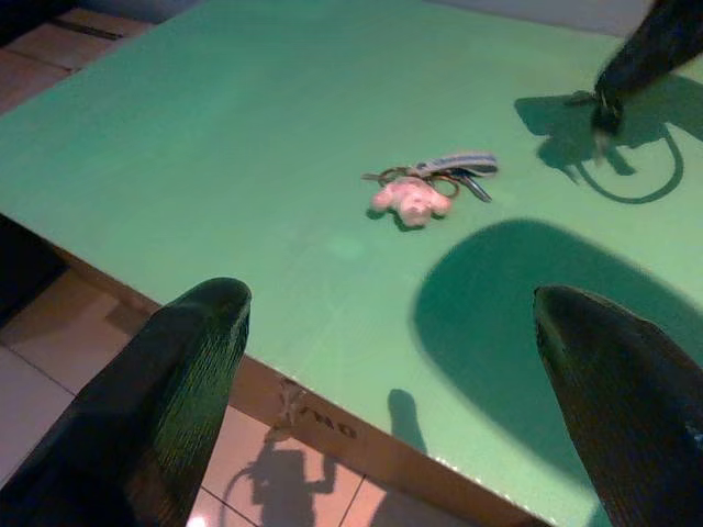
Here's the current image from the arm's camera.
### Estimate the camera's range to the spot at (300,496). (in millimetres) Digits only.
728

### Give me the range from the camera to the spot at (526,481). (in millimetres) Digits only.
213

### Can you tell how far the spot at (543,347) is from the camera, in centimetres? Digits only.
9.7

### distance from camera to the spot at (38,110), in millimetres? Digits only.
404

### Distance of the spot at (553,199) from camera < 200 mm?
no

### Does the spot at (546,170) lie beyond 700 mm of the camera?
no

